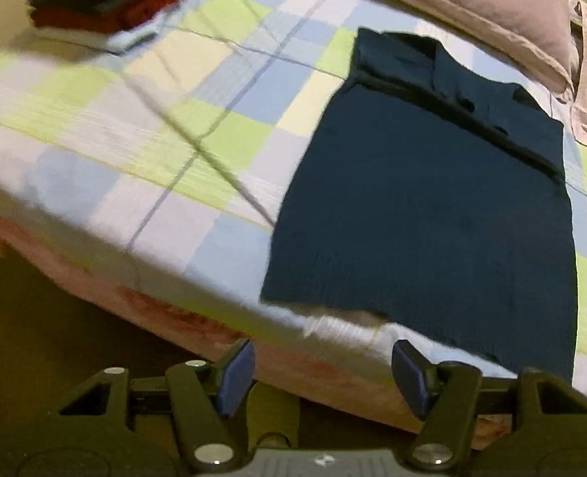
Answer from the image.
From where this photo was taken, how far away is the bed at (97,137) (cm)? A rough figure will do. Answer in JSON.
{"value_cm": 45}
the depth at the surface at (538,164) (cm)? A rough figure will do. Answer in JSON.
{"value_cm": 54}
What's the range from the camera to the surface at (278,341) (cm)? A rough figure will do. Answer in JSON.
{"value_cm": 41}
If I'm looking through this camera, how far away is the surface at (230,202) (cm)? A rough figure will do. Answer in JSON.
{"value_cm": 44}
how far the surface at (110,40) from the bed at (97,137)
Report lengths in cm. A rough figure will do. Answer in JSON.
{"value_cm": 22}
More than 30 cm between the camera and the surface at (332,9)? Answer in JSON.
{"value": true}
